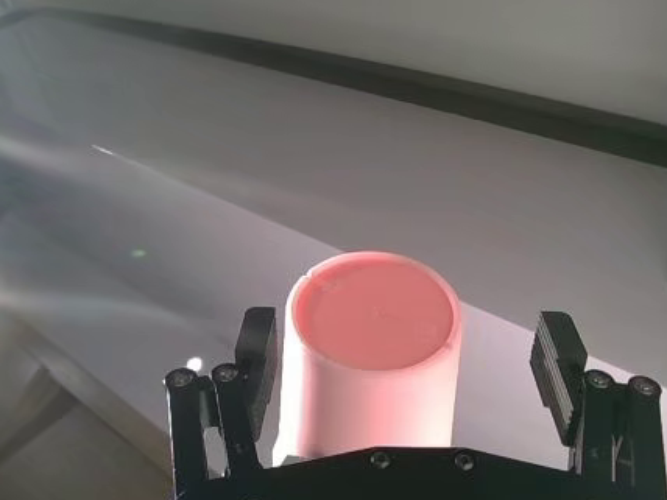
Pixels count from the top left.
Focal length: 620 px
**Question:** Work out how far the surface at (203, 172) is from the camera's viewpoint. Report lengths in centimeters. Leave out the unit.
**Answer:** 104.5

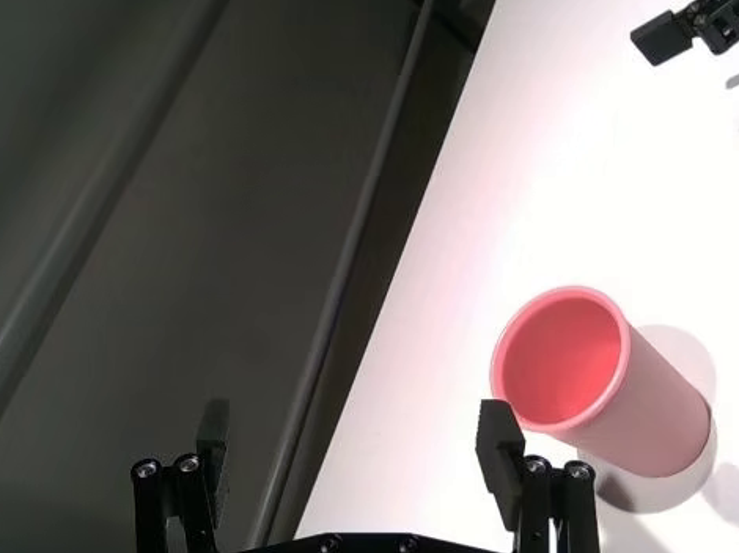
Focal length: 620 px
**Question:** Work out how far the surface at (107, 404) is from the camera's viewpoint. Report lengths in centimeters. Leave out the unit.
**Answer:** 80.4

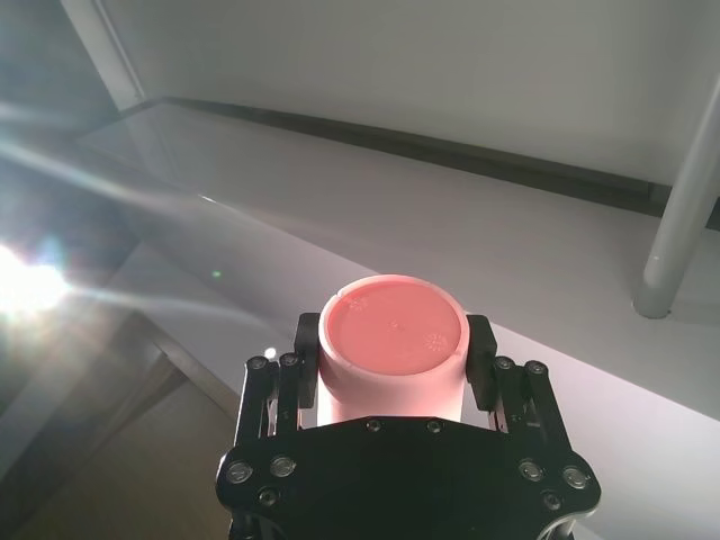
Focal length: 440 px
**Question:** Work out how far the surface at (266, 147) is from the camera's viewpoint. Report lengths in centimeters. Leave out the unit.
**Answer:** 129.7

